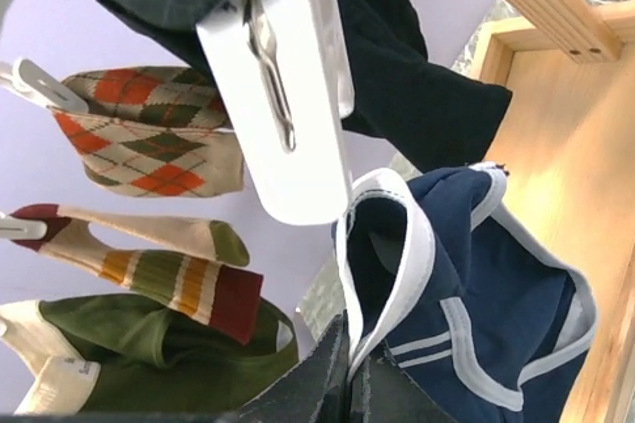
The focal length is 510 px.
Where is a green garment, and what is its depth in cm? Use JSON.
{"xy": [166, 363], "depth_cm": 42.4}
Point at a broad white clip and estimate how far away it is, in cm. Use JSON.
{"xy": [21, 77], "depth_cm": 29.5}
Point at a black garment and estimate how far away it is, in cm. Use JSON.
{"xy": [437, 114], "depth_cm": 30.6}
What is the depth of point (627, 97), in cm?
47.7
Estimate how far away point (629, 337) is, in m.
0.41
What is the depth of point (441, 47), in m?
0.64
